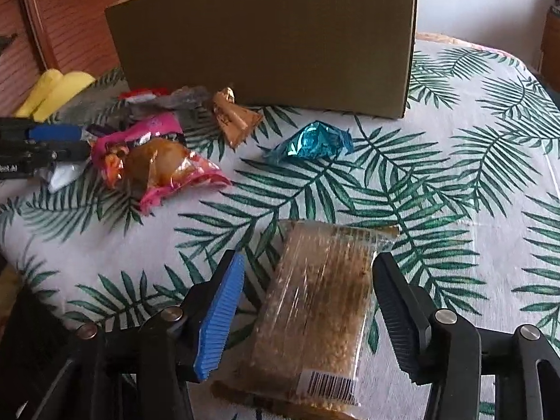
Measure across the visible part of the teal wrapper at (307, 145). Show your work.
Real size ≈ 2.5 cm
Opposite edges: (306, 125), (309, 160)
Apparent size = sqrt((309 - 306)^2 + (160 - 125)^2) = 35 px
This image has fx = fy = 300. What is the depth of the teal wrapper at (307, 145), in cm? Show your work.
Distance = focal length * real size / apparent size = 300 * 2.5 / 35 = 21.4 cm
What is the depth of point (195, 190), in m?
0.20
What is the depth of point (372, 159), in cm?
20.9
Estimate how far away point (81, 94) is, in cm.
37.0
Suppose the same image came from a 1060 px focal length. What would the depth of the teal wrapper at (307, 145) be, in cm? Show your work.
Distance = focal length * real size / apparent size = 1060 * 2.5 / 35 = 75.7 cm
